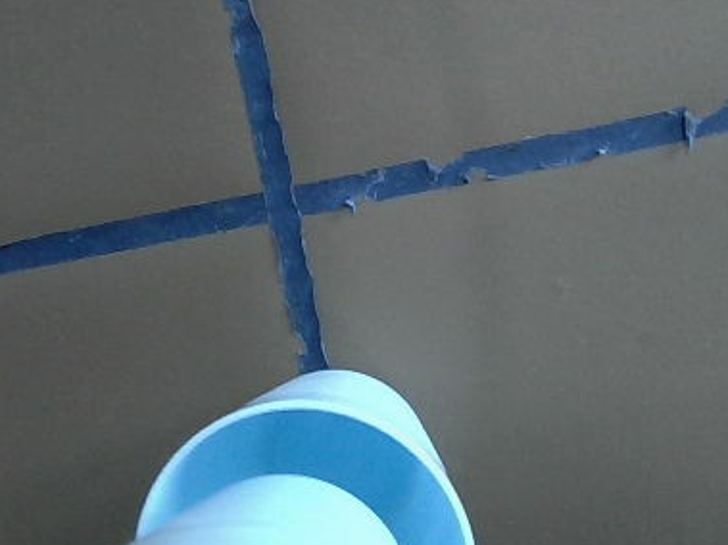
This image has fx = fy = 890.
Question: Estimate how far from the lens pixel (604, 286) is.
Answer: 272 millimeters

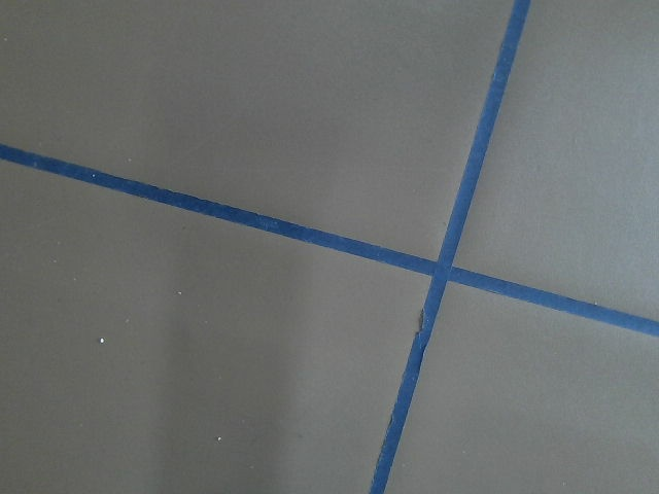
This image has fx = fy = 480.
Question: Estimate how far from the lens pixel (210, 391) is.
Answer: 334 millimeters

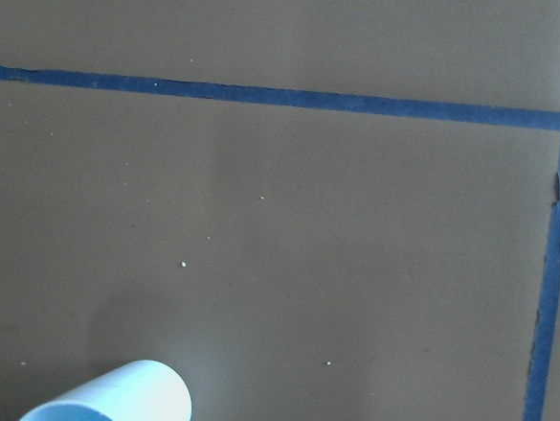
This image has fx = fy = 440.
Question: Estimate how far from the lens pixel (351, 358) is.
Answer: 267 millimeters

